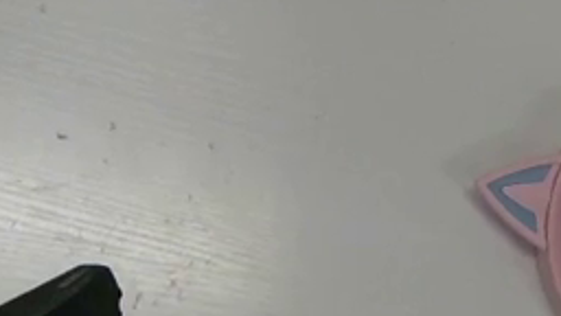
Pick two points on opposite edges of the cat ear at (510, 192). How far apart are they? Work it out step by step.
Actual span ≈ 3.7 cm
Edge pixels: (479, 186), (546, 201)
Span in the image = √((546 − 479)² + (201 − 186)²) = 69 px
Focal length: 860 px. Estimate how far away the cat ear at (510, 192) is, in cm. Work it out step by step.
Depth = focal length × actual span / span in the image = 860 × 3.7 / 69 = 46.1 cm
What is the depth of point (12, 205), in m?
0.430
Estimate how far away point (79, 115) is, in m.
0.443
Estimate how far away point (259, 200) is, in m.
0.456
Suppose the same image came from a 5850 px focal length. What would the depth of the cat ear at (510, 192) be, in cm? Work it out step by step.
Depth = focal length × actual span / span in the image = 5850 × 3.7 / 69 = 313.7 cm
